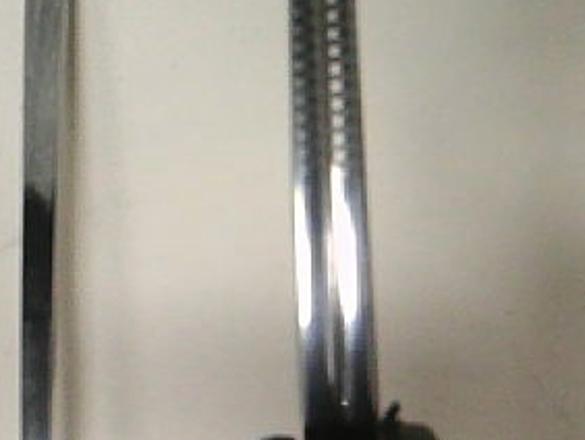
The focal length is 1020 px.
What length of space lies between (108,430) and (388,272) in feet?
0.208

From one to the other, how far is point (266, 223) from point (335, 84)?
0.287ft

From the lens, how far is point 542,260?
0.192 meters

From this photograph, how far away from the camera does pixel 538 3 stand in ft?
0.642

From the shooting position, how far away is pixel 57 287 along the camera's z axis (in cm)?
20.6

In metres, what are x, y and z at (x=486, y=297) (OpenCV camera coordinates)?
(0.037, 0.015, 0.193)

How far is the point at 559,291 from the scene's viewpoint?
19.1cm

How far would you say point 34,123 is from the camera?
0.207 m

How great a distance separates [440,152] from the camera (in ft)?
0.644

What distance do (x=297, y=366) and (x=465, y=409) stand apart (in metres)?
0.033

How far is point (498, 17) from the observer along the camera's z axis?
0.196 meters

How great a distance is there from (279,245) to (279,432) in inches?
1.42

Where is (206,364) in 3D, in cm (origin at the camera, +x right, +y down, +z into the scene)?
(-1.7, 2.8, 20.0)

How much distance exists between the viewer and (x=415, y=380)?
0.635 feet

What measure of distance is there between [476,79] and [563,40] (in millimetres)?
18

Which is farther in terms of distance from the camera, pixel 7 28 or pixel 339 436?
pixel 7 28

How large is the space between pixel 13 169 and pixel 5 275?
21mm

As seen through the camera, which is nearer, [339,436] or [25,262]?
[339,436]

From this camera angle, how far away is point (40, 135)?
0.680 feet

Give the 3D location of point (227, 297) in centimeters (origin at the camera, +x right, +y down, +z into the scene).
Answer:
(-1.3, 1.5, 20.1)
